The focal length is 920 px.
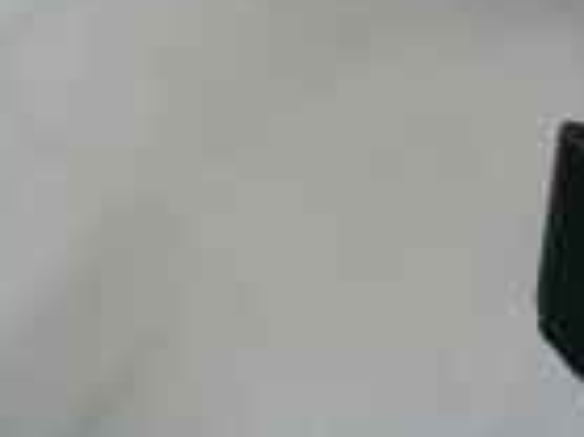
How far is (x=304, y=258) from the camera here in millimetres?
211

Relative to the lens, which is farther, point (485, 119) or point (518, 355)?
point (485, 119)

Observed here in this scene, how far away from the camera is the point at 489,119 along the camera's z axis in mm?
265

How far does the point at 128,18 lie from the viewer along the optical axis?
0.23m

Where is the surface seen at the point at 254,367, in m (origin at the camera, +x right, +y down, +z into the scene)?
(-0.008, 0.030, 0.189)

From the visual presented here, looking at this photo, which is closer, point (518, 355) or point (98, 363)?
point (98, 363)

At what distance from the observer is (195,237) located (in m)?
0.20

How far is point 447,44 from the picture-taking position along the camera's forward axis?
281mm

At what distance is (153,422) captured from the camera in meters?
0.17

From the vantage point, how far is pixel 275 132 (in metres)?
0.23

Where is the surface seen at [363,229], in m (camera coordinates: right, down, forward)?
(0.016, 0.002, 0.223)

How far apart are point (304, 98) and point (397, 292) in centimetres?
5.9

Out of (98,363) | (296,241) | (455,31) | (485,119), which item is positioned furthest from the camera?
(455,31)

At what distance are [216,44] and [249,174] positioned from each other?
0.04 m

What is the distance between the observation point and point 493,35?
0.957 ft

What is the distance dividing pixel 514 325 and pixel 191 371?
0.08m

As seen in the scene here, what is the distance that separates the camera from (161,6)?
0.798 ft

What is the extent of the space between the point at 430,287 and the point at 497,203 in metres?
0.04

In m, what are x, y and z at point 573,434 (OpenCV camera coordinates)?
(0.058, 0.045, 0.210)

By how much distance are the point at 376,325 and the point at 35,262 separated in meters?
0.07

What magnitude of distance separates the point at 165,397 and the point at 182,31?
0.344 ft

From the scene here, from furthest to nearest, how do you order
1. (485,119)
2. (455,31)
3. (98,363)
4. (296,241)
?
1. (455,31)
2. (485,119)
3. (296,241)
4. (98,363)
